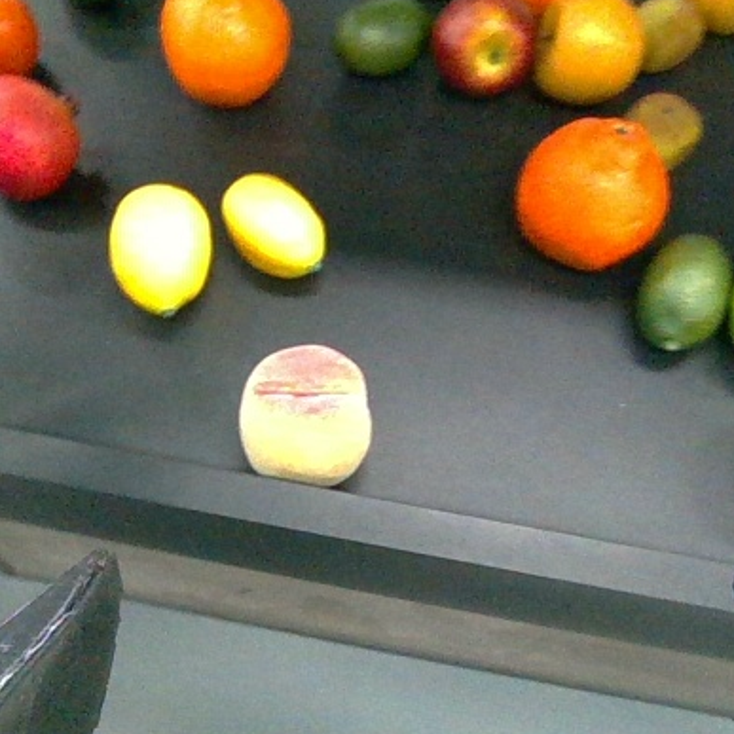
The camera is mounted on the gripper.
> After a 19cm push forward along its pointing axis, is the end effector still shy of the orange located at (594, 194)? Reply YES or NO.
YES.
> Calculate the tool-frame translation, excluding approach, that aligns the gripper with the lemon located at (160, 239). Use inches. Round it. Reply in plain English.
The in-plane displacement from the gripper axis to the lemon located at (160, 239) amounts to 5in to the left and 3in down.
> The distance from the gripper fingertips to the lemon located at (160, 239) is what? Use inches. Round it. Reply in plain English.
The gap from the gripper tips to the lemon located at (160, 239) is around 16in.
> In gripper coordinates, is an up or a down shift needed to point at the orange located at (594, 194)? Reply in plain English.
In gripper coordinates, pointing straight at the orange located at (594, 194) requires the gripper to move down.
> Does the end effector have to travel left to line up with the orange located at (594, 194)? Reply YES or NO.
NO.
